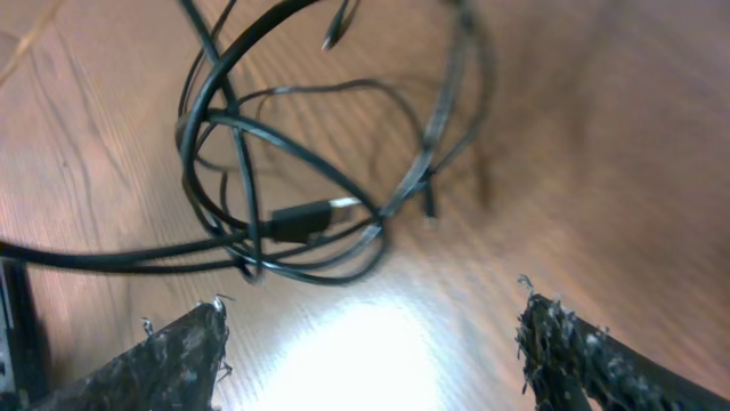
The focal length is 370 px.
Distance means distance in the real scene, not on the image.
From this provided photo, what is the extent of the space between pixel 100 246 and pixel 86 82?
0.251m

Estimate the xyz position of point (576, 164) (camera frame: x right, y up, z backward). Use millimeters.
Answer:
(128, 23, -219)

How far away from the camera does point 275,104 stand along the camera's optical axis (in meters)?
0.338

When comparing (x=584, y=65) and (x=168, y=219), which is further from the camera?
(x=168, y=219)

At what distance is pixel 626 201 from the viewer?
204mm

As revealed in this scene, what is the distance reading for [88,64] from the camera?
1.686 ft

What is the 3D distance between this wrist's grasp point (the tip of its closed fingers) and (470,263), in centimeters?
15.5

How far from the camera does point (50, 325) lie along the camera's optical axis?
0.421m

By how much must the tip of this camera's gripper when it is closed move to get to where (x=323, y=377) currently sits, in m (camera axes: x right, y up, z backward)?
(-0.027, -0.088, -0.167)

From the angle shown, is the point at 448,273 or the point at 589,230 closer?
the point at 589,230

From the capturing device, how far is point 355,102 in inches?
11.78

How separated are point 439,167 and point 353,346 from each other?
0.452 feet

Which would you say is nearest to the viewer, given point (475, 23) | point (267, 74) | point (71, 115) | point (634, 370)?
point (634, 370)

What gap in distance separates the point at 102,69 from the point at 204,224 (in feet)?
1.117

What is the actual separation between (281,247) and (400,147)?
0.124 m

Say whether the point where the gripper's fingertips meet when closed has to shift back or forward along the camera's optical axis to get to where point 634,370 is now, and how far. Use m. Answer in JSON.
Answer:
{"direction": "back", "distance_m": 0.034}

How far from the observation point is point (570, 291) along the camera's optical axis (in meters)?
0.207

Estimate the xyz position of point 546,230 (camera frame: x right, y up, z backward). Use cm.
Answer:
(11.0, -1.6, -21.9)

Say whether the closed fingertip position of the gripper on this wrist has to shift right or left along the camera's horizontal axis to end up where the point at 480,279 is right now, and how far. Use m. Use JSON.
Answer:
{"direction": "right", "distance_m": 0.074}

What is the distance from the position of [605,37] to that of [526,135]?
7.6cm

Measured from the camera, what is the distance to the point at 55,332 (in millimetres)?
414

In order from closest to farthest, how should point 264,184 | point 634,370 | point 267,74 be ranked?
point 634,370
point 264,184
point 267,74

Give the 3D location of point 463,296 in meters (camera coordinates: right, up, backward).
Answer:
(0.064, -0.058, -0.231)

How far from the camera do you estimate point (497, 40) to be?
0.844 feet

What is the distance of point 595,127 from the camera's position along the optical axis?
21.9 cm

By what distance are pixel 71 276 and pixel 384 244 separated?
1.282 feet
